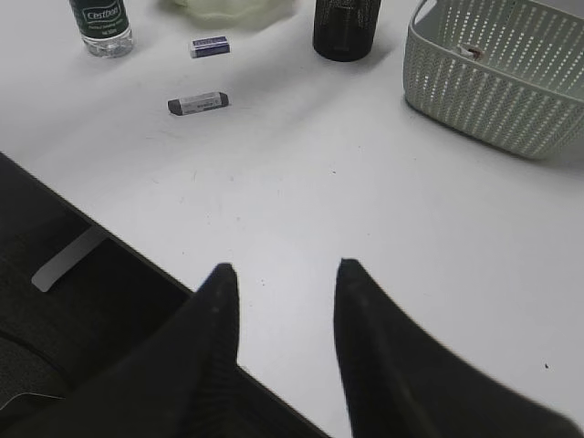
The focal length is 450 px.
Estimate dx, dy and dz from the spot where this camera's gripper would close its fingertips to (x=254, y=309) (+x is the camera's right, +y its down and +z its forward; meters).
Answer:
(-0.030, 0.060, 0.232)

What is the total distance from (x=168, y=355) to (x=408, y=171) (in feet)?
1.316

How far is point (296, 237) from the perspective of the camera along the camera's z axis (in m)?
0.395

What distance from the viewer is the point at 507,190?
0.437 meters

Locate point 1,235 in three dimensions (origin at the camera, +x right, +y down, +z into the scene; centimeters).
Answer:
(-74.5, 8.6, 114.9)

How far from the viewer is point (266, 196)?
424 mm

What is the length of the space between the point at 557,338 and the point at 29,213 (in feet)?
4.061

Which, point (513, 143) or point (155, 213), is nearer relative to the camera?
point (155, 213)

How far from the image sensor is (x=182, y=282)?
0.367 m

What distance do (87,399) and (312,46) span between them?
567 mm

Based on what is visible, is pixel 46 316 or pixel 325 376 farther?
pixel 46 316

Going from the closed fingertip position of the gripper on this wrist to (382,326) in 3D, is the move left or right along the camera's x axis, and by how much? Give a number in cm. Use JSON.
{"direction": "right", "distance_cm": 1.8}

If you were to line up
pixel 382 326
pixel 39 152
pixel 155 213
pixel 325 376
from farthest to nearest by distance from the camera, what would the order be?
pixel 39 152
pixel 155 213
pixel 325 376
pixel 382 326

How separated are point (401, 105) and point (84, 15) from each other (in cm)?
37.1

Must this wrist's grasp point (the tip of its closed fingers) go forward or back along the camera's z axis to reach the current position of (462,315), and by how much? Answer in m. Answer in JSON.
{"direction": "forward", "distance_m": 0.233}

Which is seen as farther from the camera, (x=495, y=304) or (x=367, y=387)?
(x=495, y=304)

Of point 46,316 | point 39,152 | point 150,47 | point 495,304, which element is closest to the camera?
point 495,304

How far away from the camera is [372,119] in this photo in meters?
0.496

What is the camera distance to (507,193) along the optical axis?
0.434 m

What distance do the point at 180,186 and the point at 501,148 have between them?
1.080ft

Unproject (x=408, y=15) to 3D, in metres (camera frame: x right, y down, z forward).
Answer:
(0.160, -0.260, 0.630)

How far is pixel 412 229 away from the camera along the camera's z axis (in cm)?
40.4

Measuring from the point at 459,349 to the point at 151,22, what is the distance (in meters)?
0.535

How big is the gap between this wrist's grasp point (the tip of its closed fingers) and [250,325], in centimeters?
23.7

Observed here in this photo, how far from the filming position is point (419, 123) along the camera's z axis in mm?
494

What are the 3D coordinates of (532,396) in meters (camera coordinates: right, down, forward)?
(0.168, 0.137, 0.319)

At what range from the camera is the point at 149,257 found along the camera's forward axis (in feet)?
1.248
